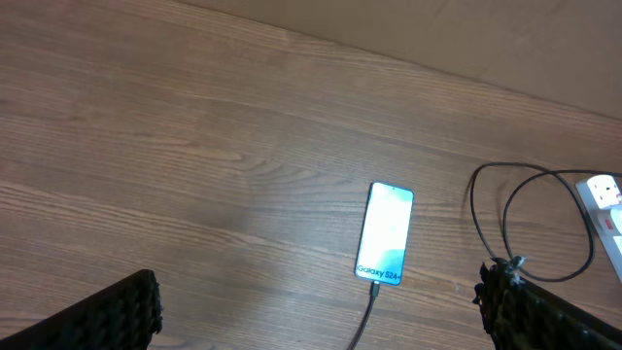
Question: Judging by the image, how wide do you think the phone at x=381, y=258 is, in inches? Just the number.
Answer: 3

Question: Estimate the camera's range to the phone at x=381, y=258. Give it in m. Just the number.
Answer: 0.50

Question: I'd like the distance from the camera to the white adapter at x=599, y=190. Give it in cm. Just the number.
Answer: 57

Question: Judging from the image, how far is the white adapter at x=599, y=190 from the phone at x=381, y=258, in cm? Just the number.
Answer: 43

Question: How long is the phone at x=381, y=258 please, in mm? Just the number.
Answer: 157

